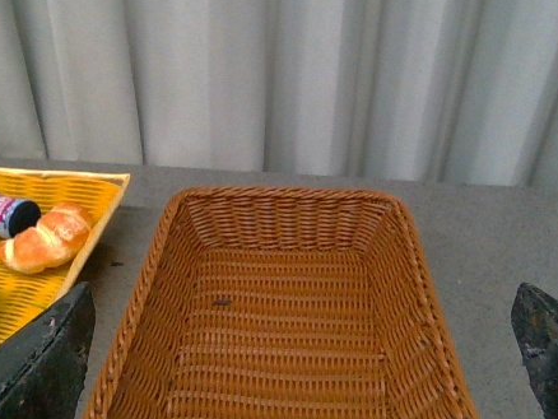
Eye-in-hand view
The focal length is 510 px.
Query: For this image, determine the depth of the spot at <419, 135>. Measure in centimetres. Return JSON.
Result: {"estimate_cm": 67.5}
Query: For this image, determine the depth of the spot at <4, 224>. Measure in centimetres. Return JSON.
Result: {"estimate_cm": 51.4}
Query: For this image, determine the depth of the spot at <110, 210>. Measure in centimetres. Return JSON.
Result: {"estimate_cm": 50.3}
Query: For this image, determine the depth of the spot at <361, 50>. Measure in centimetres. Return JSON.
Result: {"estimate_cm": 63.8}
Query: For this image, determine the depth of the spot at <162, 261>. Measure in centimetres. Return JSON.
Result: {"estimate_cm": 44.5}
